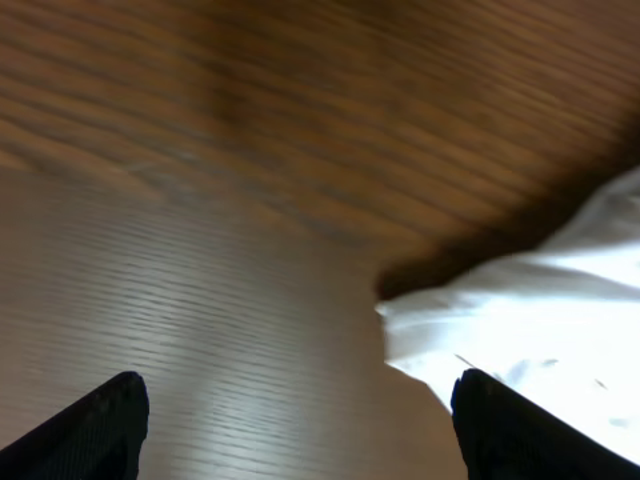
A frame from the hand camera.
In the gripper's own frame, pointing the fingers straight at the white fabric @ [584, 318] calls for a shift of 13 cm to the right and 5 cm down.
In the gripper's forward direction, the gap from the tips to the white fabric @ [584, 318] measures 10 cm.
